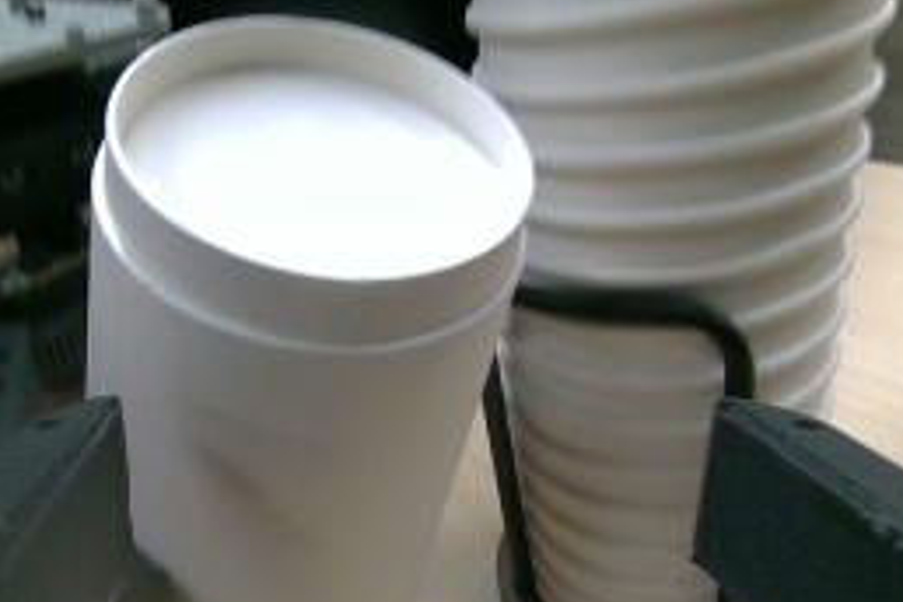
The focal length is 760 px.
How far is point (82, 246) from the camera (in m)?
0.201
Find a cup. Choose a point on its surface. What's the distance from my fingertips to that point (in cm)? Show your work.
Where the fingertips would meet: pixel (406, 435), depth ≈ 11.2 cm
Cup: pixel (306, 355), depth ≈ 10.1 cm
Ahead = object depth - fingertip depth = 10.1 - 11.2 = -1.1 cm
Right of the fingertips ≈ -1.4 cm
Down from the fingertips ≈ -1.1 cm
Distance = √(ahead² + right² + down²) = √((-1.1)² + (-1.4)² + (-1.1)²) = 2.1 cm
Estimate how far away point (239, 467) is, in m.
0.117
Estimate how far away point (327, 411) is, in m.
0.110
